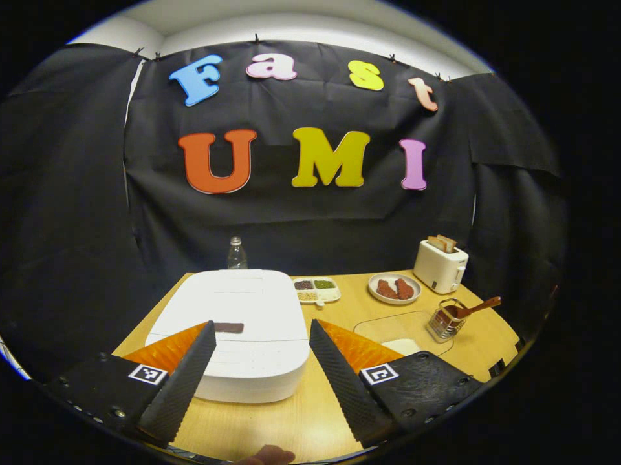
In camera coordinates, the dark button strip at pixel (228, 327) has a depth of 217 millimetres.
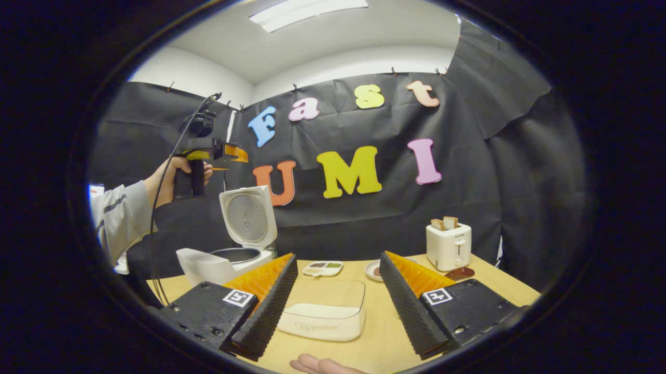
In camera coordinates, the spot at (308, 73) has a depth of 1673 millimetres.
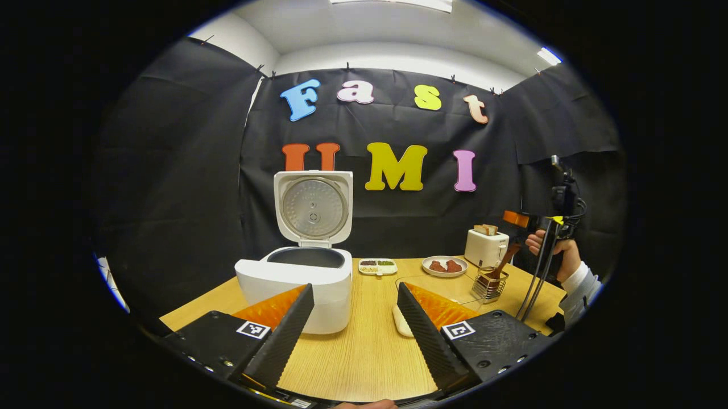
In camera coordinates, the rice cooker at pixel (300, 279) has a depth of 251 millimetres.
